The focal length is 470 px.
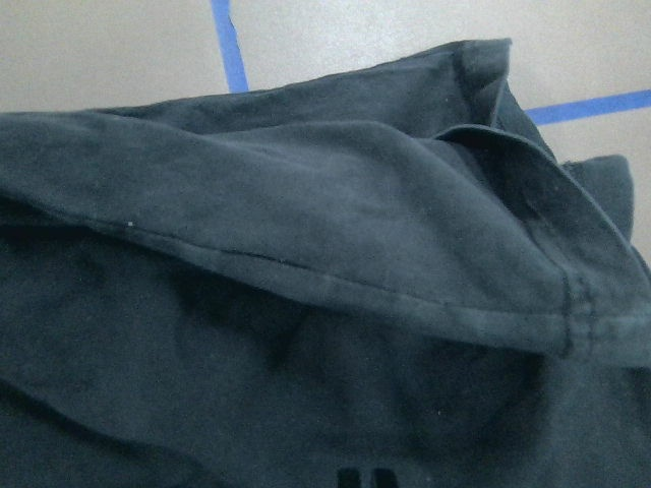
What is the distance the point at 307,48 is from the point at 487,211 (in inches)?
5.98

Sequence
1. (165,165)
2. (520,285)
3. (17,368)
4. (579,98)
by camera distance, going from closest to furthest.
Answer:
1. (520,285)
2. (165,165)
3. (17,368)
4. (579,98)

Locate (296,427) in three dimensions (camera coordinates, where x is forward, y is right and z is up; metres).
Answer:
(0.196, -0.013, -0.077)

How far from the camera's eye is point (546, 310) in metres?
0.135

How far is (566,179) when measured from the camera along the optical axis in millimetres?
150

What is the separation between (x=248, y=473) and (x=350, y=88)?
0.180 meters

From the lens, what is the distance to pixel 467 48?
23.8cm

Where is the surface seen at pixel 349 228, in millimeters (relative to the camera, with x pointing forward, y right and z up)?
(151, 7, 5)

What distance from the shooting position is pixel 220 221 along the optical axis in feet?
0.502

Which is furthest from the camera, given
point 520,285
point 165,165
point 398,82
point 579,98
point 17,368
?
point 579,98

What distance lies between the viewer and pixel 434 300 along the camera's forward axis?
14.1cm

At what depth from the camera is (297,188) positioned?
0.513 ft

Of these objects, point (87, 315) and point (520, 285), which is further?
point (87, 315)

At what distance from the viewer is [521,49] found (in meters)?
0.261

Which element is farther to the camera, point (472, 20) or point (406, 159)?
point (472, 20)

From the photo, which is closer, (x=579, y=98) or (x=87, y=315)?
(x=87, y=315)

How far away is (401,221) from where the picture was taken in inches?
6.10

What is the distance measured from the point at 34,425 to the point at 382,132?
0.595 feet

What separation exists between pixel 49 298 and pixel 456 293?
0.530 ft

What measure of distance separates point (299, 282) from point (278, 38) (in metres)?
0.160

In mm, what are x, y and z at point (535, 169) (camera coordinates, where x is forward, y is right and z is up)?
(159, 71, 25)

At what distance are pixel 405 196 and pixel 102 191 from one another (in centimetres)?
10.2

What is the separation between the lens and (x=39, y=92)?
23.3 centimetres
